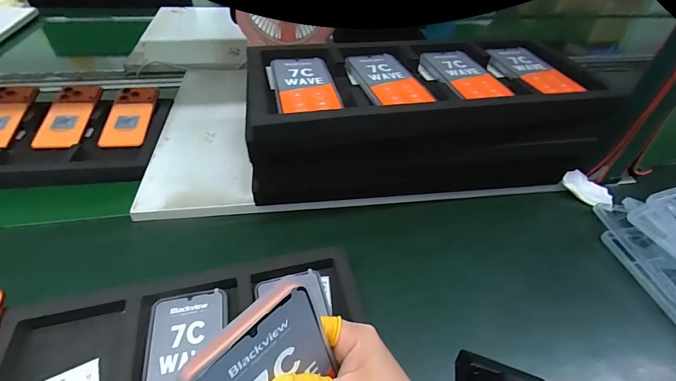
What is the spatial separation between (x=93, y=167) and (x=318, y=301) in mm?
422

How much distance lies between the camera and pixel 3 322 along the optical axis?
13.90 inches

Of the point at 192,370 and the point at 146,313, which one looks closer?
the point at 192,370

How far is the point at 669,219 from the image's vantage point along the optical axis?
0.448 metres

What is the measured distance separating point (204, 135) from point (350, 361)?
0.505 meters

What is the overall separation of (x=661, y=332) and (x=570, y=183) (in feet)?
0.746

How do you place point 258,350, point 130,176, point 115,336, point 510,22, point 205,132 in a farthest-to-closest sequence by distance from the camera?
1. point 510,22
2. point 205,132
3. point 130,176
4. point 115,336
5. point 258,350

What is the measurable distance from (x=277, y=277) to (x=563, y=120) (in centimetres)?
42.5

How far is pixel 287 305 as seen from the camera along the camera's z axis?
0.189 m

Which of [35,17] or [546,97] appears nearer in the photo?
[546,97]

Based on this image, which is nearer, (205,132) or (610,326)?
(610,326)

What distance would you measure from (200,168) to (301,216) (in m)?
0.186

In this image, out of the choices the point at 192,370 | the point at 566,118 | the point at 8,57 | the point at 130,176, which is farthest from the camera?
the point at 8,57

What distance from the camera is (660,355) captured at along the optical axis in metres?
0.400

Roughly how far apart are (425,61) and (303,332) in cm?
45.0

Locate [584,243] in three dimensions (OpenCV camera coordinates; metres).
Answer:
(0.356, 0.077, 0.499)

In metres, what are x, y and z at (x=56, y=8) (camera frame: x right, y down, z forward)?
(-0.952, -0.617, 1.168)

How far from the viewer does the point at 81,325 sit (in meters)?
0.376

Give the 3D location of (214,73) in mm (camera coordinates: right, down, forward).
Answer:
(-298, -283, 833)

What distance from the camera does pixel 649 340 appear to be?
1.370ft

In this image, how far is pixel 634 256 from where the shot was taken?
46.3 centimetres

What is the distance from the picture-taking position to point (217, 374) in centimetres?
16.8

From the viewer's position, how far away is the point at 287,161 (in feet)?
1.450
